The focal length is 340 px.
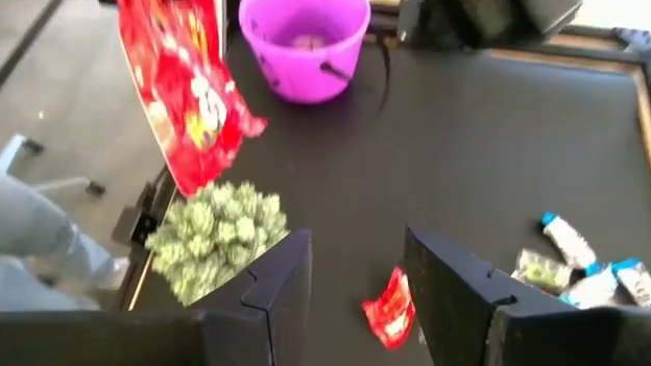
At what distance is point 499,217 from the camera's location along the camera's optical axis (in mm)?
473

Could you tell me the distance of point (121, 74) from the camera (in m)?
1.61

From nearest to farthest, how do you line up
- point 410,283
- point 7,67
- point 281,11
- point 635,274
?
point 410,283 < point 635,274 < point 281,11 < point 7,67

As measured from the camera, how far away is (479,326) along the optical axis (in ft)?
0.21

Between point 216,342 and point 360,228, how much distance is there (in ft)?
1.45

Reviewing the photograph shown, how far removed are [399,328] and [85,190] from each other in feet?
4.65

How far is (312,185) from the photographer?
49.9 cm

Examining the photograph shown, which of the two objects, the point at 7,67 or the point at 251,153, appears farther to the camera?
the point at 7,67

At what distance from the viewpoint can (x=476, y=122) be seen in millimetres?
536

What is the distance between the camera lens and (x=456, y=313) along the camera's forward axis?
7.1 centimetres

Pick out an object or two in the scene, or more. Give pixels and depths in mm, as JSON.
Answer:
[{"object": "small red candy", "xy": [390, 306], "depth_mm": 417}]

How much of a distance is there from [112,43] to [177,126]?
2.04 meters

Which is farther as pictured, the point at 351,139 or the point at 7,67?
the point at 7,67

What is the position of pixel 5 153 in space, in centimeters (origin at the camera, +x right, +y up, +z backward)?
(-127.8, 11.6, -135.3)

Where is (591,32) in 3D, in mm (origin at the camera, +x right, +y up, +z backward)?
(476, 269, -588)

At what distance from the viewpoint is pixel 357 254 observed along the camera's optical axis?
1.499 feet

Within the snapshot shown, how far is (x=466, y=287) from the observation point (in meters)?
0.07

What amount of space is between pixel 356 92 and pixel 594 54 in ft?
1.39
